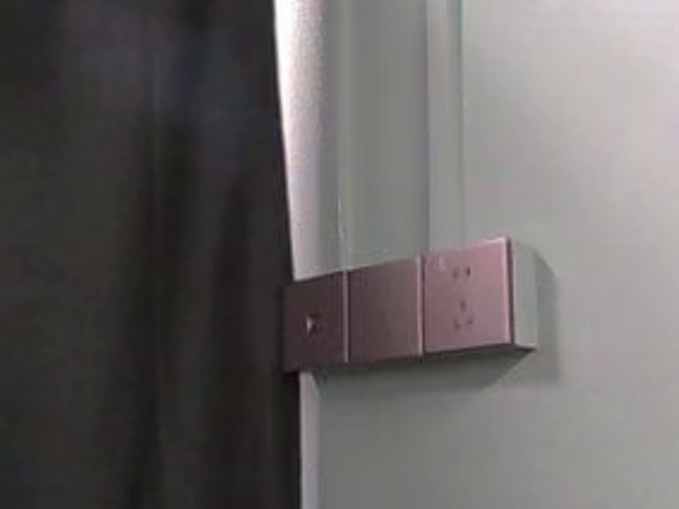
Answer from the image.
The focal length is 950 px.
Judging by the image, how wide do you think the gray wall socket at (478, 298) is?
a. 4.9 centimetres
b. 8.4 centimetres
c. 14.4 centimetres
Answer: b.
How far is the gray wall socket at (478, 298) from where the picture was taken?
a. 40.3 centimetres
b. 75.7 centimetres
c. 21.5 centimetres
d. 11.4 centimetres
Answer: b.
